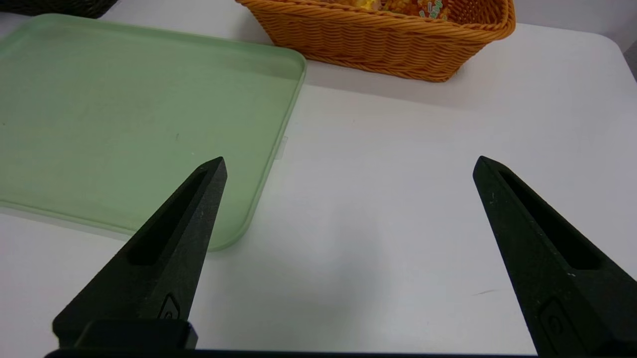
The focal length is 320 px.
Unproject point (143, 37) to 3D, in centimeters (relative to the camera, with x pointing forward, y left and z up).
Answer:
(42.0, 23.3, 18.9)

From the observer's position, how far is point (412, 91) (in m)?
0.382

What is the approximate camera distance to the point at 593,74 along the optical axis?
40.9 centimetres

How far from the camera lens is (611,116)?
1.206ft

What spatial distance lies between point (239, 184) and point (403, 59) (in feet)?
0.751

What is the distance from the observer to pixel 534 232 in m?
0.081

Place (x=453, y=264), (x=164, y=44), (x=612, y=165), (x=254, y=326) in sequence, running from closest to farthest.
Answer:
(x=254, y=326) < (x=453, y=264) < (x=612, y=165) < (x=164, y=44)

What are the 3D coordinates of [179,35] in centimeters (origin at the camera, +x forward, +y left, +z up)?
(41.2, 18.2, 18.8)

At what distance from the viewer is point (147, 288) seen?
0.065 meters

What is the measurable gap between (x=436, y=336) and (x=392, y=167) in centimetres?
15.3

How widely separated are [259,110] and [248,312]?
0.210m

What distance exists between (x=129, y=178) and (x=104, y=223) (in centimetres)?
4.7

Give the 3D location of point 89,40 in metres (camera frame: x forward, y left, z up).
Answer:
(0.415, 0.300, 0.183)

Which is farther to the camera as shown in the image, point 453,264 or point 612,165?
point 612,165

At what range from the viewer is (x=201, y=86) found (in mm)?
373

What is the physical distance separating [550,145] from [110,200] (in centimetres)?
44.0

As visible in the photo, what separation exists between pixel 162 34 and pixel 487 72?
1.378 ft

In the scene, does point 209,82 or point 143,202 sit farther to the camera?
point 209,82

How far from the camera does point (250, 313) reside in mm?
241

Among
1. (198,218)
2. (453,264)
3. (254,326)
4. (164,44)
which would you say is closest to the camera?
(198,218)

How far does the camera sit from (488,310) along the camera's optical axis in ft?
0.805

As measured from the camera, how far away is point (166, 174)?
1.002 ft

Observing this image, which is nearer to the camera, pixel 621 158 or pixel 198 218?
pixel 198 218
